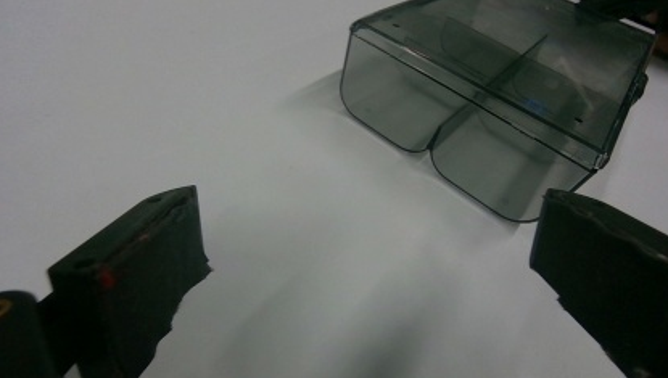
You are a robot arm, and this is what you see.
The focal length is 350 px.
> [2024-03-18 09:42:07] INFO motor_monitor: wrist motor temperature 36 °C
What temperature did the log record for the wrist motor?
The log recorded a wrist motor temperature of 36 °C.
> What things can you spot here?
Transparent grey container, two dark gripper jaws, pale surface
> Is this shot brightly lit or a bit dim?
A bit dim
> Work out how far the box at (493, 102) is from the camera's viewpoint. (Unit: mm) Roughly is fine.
144 mm.
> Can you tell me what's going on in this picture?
A dark gripper's two jaws are open over a pale surface, with a see-through grey container with two rounded compartments near the top right.
